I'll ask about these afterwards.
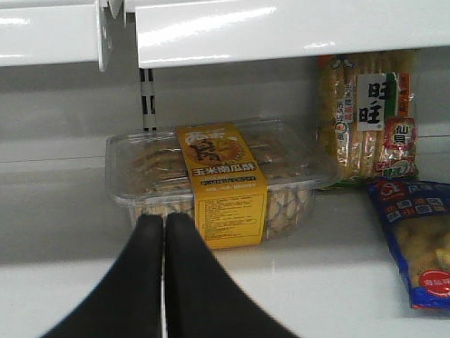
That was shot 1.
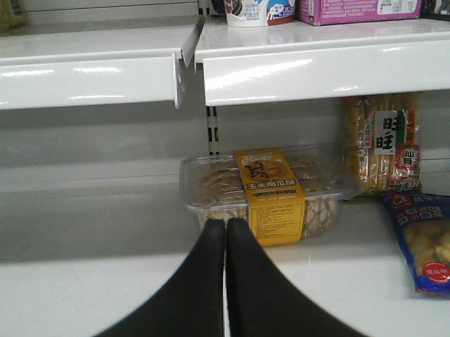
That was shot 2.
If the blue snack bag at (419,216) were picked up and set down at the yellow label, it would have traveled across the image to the left.
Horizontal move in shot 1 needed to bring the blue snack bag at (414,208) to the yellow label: left.
